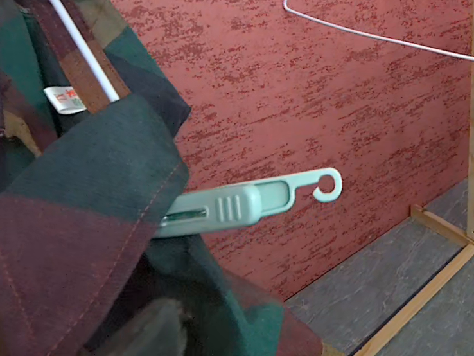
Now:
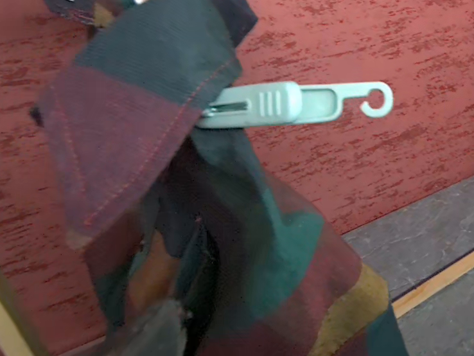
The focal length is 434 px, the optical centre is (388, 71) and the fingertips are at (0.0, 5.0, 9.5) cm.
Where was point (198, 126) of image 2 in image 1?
[152, 238]
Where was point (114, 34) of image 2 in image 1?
[55, 158]
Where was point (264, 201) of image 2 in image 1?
[228, 302]
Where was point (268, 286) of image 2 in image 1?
out of view
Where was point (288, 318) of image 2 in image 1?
out of view
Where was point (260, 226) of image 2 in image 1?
[223, 329]
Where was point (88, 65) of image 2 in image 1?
[27, 195]
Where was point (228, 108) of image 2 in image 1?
[183, 216]
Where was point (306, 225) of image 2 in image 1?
[268, 318]
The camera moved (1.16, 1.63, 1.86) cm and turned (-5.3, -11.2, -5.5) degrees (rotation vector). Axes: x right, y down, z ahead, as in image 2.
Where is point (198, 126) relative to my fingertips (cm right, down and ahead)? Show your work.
Match in image 1: (152, 238)
Lens distortion: small
Without the rotation = (152, 238) rotated by (5.3, 11.2, 5.5) degrees = (246, 165)
Parallax in x = 246 - 198 = 48 px
Pixels from centre = 246 - 388 = -142 px
Depth = (focal length × move right - pixels from centre × move ahead) / parallax = (434 × 1.16 - (-142) × 1.86) / 48 = (503.44 - (-264.12)) / 48 = 767.56 / 48 = 16.0 cm
Right of the camera = (x - centre x) × depth / focal length = (198 - 388) × 16.0 / 434 = -7.0 cm
Down from the camera = (y - centre y) × depth / focal length = (126 - 71) × 16.0 / 434 = 2.0 cm
From the fingertips = (right, down, depth) - fingertips = (-7.0, 2.0, 16.0) - (0.0, 5.0, 9.5) = (-7.0, -3.0, 6.5) cm
Would the fingertips close on that exact spot? no
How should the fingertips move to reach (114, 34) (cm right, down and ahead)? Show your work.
Match in image 1: (55, 158)
Lens distortion: small
Without the rotation = (55, 158) rotated by (5.3, 11.2, 5.5) degrees = (172, 85)
Parallax in x = 172 - 114 = 58 px
Pixels from centre = 172 - 388 = -216 px
Depth = (focal length × move right - pixels from centre × move ahead) / parallax = (434 × 1.16 - (-216) × 1.86) / 58 = (503.44 - (-401.76)) / 58 = 905.2 / 58 = 15.6 cm
Right of the camera = (x - centre x) × depth / focal length = (114 - 388) × 15.6 / 434 = -9.8 cm
Down from the camera = (y - centre y) × depth / focal length = (34 - 71) × 15.6 / 434 = -1.3 cm
From the fingertips = (right, down, depth) - fingertips = (-9.8, -1.3, 15.6) - (0.0, 5.0, 9.5) = (-9.8, -6.3, 6.1) cm
Would the fingertips close on that exact spot? no
